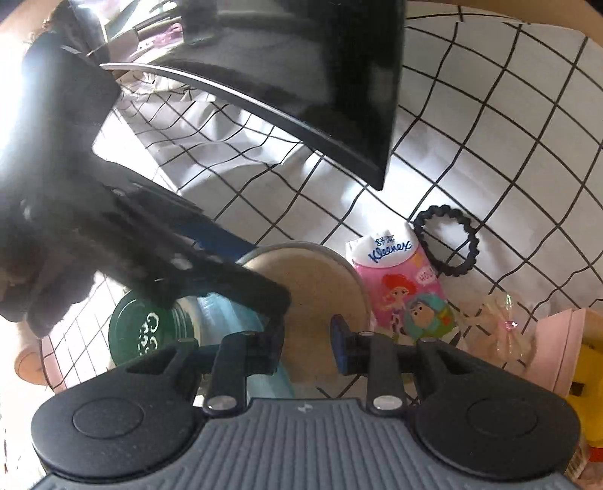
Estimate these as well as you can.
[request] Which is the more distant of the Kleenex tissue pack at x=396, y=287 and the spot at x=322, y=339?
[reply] the Kleenex tissue pack at x=396, y=287
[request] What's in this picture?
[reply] A gripper is near a round beige item, with a pink Kleenex pack, a black beaded loop, a green lid and a dark screen around it.
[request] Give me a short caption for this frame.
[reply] A black gripper hovers over small items on a white cloth with a black grid pattern.
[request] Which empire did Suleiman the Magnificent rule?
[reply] The Ottoman Empire
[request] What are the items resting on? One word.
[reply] Tablecloth
